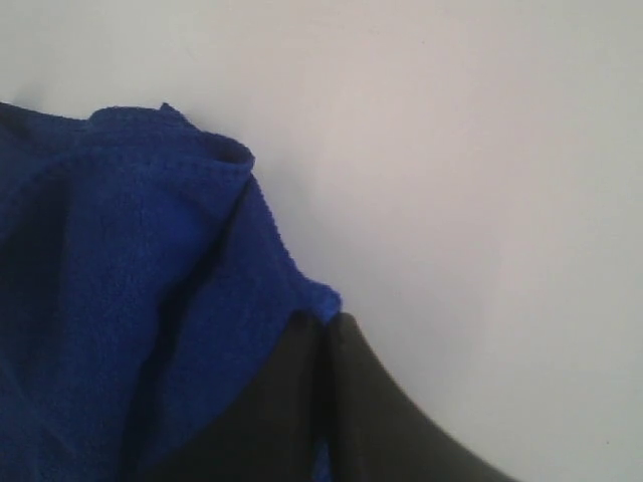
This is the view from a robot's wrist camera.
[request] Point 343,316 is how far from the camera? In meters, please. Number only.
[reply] 0.114
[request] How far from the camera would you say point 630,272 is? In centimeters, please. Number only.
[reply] 16.9
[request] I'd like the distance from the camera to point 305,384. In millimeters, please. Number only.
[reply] 85
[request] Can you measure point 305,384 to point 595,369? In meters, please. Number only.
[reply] 0.124
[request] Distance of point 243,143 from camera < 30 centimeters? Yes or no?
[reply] Yes
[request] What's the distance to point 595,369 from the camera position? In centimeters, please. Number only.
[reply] 16.5
